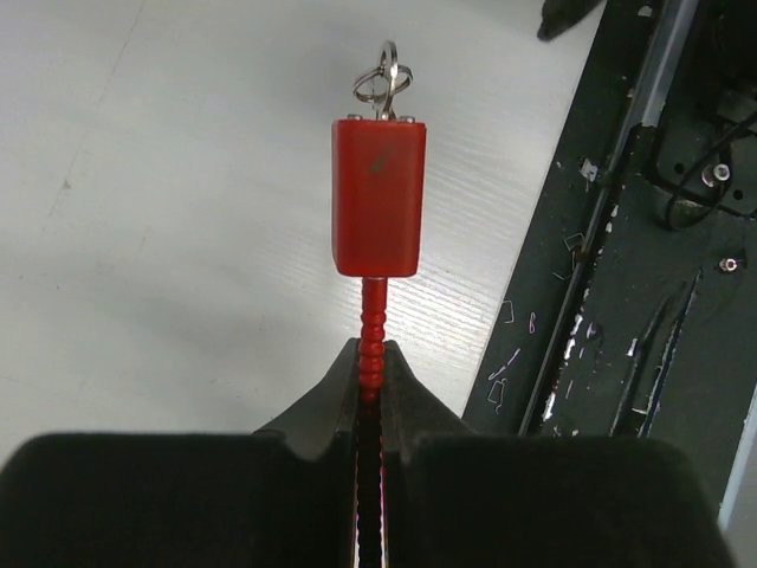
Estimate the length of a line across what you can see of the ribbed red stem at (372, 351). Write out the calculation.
True span ~ 2.8 cm
Edge pixels: (370, 402), (375, 278)
Span in the image = sqrt((375 - 370)**2 + (402 - 278)**2) = 124 px
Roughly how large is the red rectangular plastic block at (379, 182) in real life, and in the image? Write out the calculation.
True span ~ 3.0 cm
Edge pixels: (379, 121), (379, 276)
Span in the image = 276 - 121 = 155 px
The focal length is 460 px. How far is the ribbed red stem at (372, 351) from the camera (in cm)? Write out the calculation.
Distance from the camera = focal length * true span / span in the image = 460 * 2.8 / 124 = 10.4 cm
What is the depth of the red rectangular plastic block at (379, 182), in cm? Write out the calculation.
Distance from the camera = focal length * true span / span in the image = 460 * 3.0 / 155 = 8.9 cm
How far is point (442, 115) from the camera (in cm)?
25.8
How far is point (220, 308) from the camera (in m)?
0.239
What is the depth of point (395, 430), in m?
0.078
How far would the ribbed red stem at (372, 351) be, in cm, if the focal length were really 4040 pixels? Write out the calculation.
Distance from the camera = focal length * true span / span in the image = 4040 * 2.8 / 124 = 91.2 cm
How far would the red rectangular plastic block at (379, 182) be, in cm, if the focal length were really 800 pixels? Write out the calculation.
Distance from the camera = focal length * true span / span in the image = 800 * 3.0 / 155 = 15.5 cm
